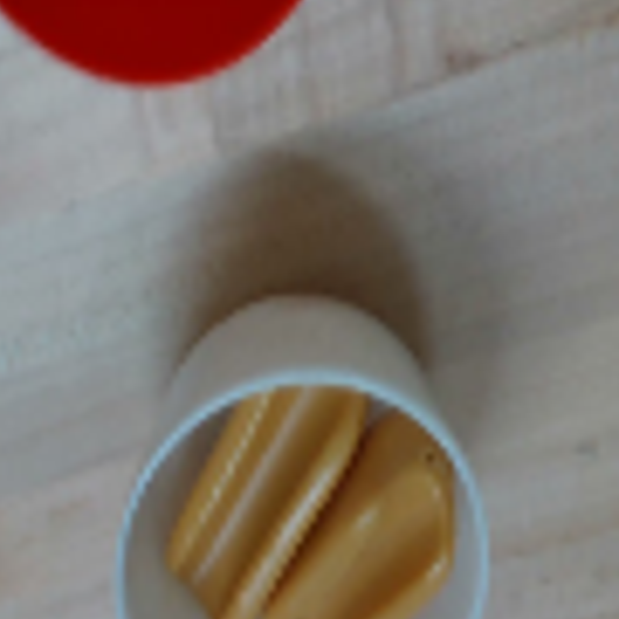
Is pixel (533, 106) at less than 30cm from the camera? True or false? true
Using depth, how far is pixel (533, 106) from pixel (127, 271)? Answer in cm. Number only. 11.7
I wonder if pixel (340, 402) is further away from the camera than pixel (512, 429). True or false? false
Pixel (120, 106) is how far from the camera? Answer in cm. Number only. 22.2
Work out how far pixel (134, 106) is from the camera's viewpoint. Answer in cm. Number only. 22.3
What distance separates pixel (134, 278) from the camera? Answer in cm. Number only. 24.3
Distance of pixel (127, 271) from the lens? Answer in cm. Number only. 24.2
